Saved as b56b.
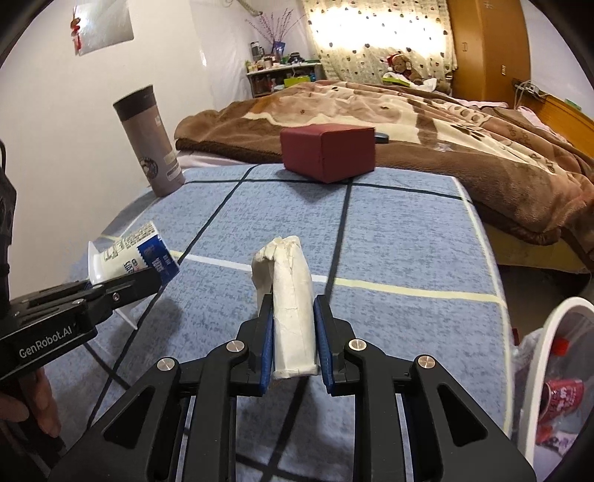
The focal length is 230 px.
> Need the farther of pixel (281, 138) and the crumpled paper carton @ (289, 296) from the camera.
Pixel (281, 138).
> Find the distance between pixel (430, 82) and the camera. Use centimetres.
146.1 cm.
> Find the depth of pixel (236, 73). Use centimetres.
162.1 cm.
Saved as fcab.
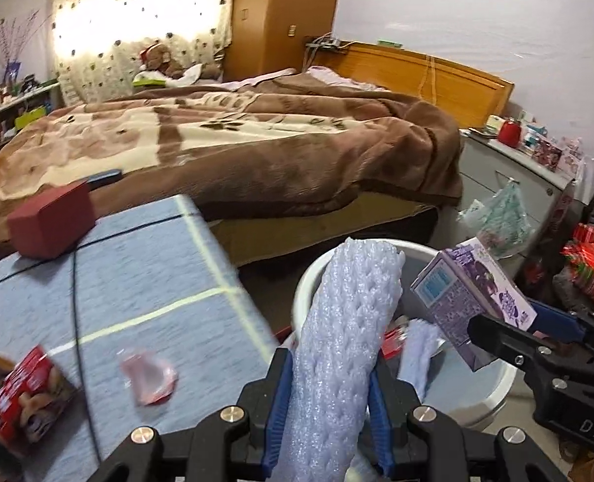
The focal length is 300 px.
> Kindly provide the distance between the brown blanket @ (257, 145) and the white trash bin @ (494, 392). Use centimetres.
66.6 cm.
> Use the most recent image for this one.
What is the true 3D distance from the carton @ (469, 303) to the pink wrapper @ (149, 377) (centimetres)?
22.6 cm.
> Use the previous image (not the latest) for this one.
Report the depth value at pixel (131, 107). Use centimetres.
23.7 cm.
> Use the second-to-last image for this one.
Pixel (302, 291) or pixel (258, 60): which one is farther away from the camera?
Pixel (258, 60).
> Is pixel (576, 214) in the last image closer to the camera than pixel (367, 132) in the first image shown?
No.
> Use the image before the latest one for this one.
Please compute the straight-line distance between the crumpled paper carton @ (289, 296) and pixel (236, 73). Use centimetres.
227.6 cm.
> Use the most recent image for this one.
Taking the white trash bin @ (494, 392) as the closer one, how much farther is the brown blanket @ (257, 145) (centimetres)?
49.7 cm.
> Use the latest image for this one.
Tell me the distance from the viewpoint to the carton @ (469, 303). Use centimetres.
14.3 cm.
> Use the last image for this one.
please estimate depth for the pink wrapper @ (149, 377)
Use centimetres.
19.5 cm.
